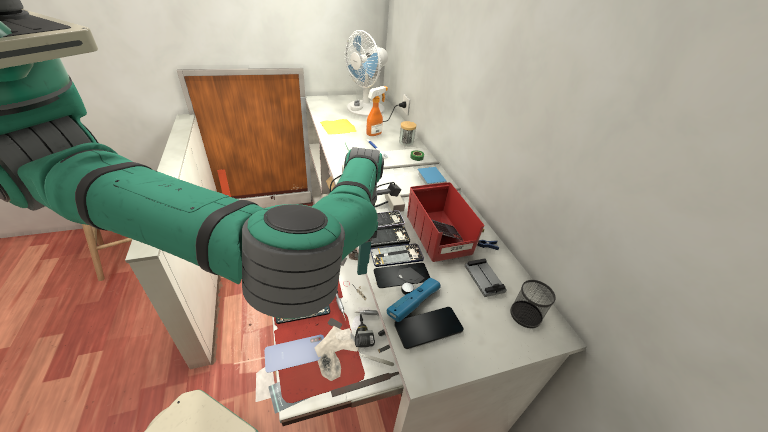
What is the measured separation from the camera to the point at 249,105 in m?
1.939

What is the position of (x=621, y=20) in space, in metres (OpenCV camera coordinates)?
(0.466, -0.384, 0.672)

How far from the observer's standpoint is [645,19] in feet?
2.067

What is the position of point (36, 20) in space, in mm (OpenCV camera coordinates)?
(-425, -239, 418)

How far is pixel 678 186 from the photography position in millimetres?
614

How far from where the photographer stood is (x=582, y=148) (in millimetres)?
796

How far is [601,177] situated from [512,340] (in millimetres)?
439

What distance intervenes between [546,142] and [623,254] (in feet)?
1.093

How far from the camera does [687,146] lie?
1.944ft

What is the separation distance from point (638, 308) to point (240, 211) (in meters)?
0.795

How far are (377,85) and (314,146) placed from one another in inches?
21.43

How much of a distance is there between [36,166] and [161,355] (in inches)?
56.77

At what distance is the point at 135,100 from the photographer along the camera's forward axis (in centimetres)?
176.5

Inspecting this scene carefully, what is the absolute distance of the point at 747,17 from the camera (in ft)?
1.635

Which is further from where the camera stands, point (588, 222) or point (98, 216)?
point (588, 222)

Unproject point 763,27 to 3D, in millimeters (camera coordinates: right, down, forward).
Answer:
(537, -267, 484)

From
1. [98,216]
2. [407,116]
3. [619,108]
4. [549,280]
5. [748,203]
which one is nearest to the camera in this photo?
[98,216]

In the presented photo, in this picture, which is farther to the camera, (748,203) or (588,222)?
(588,222)

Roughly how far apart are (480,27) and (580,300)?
0.875m

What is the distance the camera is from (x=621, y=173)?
0.713 meters

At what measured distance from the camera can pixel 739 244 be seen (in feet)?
1.778

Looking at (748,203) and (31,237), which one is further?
(31,237)

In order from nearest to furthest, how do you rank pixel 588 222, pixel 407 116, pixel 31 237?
pixel 588 222 → pixel 407 116 → pixel 31 237
